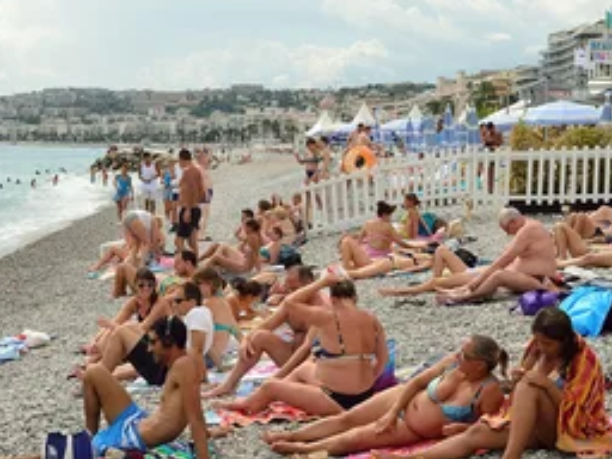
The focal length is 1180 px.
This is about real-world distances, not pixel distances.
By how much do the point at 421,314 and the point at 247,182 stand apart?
4135 cm

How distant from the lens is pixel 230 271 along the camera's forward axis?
14762 millimetres

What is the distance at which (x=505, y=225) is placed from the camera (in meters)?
11.1

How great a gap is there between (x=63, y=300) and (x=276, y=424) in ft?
34.0

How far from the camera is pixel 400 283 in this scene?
12.8 meters

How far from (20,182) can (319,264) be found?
6391 centimetres

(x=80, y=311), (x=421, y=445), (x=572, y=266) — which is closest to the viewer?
(x=421, y=445)

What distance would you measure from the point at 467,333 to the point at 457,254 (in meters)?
2.96

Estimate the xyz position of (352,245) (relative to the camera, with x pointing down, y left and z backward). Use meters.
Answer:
(0.18, -0.53, -13.67)

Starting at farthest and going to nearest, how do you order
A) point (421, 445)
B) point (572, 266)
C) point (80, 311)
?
point (80, 311) → point (572, 266) → point (421, 445)

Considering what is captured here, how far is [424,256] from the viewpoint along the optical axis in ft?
44.6

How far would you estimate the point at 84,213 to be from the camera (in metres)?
43.8

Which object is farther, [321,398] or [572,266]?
[572,266]

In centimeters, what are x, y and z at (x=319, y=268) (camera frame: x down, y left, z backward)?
(49, -16, -1490)

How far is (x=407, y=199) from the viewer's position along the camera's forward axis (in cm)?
1548

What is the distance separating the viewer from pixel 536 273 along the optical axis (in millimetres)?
10825

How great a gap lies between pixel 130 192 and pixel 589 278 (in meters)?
14.4

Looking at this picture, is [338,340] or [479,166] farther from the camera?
[479,166]

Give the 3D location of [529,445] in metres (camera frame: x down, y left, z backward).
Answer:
(1.13, -1.16, -6.32)

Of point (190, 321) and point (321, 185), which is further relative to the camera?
point (321, 185)

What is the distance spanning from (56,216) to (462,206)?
29326 mm

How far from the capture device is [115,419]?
7.19m

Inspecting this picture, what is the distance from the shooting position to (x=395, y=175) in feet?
58.0
